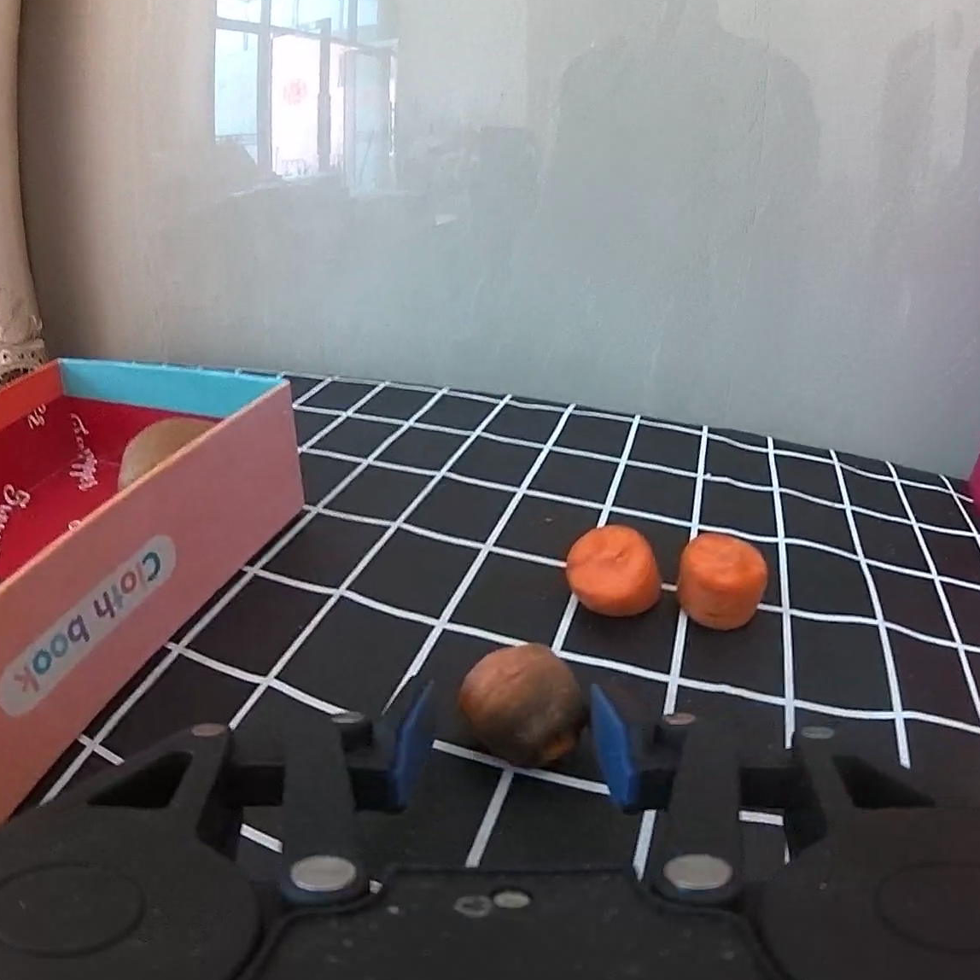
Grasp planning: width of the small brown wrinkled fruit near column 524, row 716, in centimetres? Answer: 2.9 centimetres.
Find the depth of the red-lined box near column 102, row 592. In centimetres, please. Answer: 15.7 centimetres.
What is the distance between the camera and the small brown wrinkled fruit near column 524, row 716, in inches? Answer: 5.9 inches.
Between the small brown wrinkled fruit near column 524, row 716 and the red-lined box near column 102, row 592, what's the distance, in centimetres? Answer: 12.6 centimetres.
